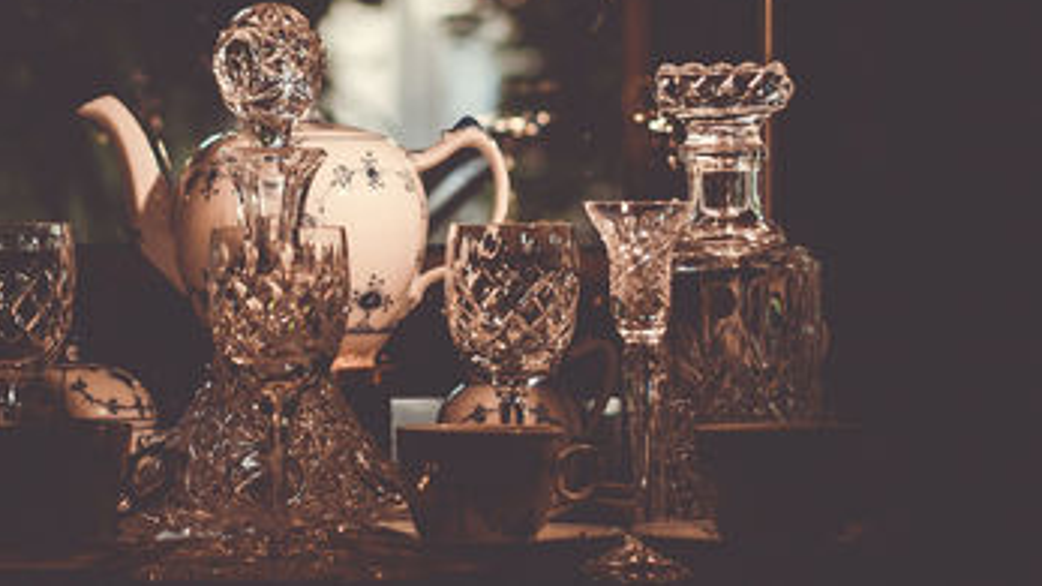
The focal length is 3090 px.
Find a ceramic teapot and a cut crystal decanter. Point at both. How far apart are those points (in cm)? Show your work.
Ceramic teapot: at (331, 199), depth: about 176.0 cm
Cut crystal decanter: at (734, 274), depth: about 164.2 cm
Difference in the image plane: about 21.6 cm
Depth difference = 176.0 - 164.2 = 11.8 cm
Total distance = sqrt(difference in the image plane^2 + depth difference^2) = sqrt(21.6^2 + 11.8^2) = 24.6 cm
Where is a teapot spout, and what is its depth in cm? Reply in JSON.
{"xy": [139, 184], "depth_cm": 181.3}
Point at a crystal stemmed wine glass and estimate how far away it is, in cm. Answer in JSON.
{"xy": [277, 320], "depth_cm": 152.2}
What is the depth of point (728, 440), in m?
1.418
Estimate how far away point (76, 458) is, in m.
1.409
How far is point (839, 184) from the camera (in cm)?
198.3
